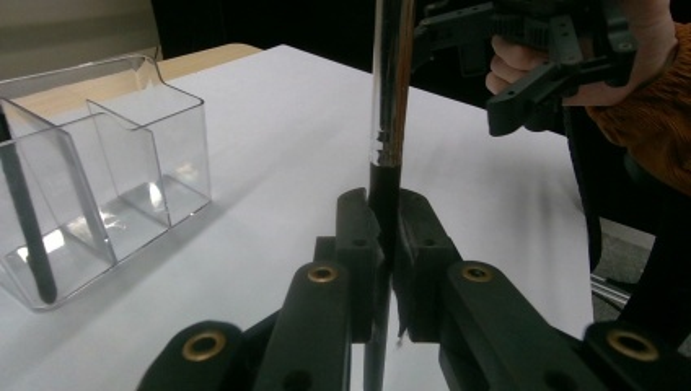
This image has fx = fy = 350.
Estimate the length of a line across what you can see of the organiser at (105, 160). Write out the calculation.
Physical size ~ 13.4 cm
Opposite edges: (105, 61), (105, 274)
Size in pixels = 274 - 61 = 213 px
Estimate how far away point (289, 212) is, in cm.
28.8
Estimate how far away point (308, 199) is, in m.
0.304
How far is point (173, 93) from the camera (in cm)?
24.0
